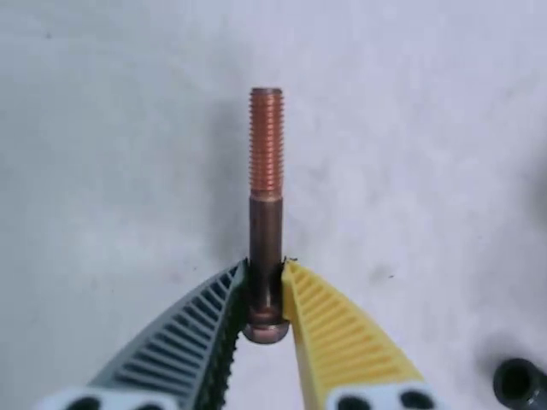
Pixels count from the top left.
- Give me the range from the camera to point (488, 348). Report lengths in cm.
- 14.9 cm
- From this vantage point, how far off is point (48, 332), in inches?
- 6.1 in
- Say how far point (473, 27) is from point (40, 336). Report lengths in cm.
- 19.3 cm
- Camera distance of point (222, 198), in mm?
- 139 mm
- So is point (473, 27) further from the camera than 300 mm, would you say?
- Nope
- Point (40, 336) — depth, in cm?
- 15.4 cm
